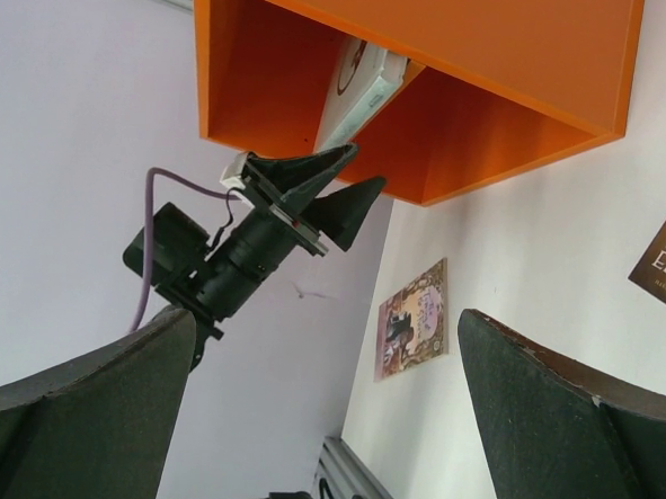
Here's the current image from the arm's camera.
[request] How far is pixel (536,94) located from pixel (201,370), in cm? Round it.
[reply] 69 cm.
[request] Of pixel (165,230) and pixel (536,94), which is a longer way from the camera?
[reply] Pixel (165,230).
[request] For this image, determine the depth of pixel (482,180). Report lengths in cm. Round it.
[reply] 53 cm.
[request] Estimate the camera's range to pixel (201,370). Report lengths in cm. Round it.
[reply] 79 cm.
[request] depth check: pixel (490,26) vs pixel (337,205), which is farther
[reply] Pixel (337,205).
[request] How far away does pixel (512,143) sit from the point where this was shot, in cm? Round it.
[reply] 49 cm.
